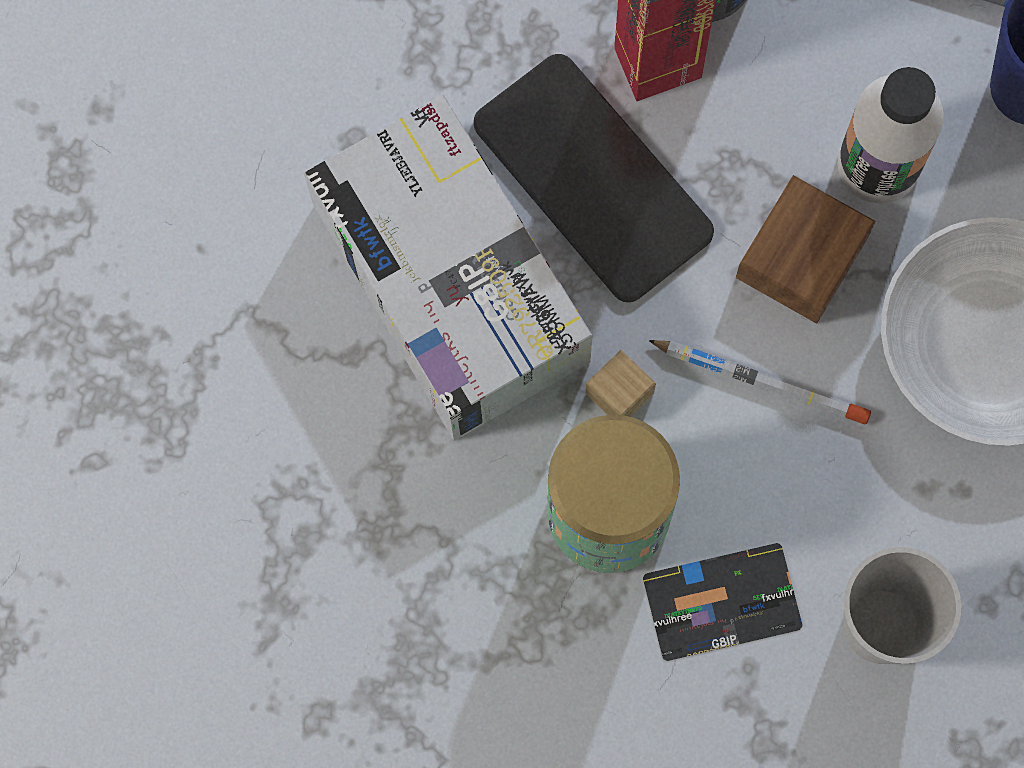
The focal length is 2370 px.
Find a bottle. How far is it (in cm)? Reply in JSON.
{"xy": [890, 136], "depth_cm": 137.9}
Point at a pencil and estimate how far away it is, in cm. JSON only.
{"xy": [764, 381], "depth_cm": 143.9}
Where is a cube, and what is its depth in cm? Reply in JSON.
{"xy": [620, 386], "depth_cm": 141.8}
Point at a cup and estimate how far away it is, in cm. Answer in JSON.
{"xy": [900, 607], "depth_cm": 141.0}
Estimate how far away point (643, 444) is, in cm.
132.7
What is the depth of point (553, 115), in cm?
148.2
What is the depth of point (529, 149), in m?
1.477
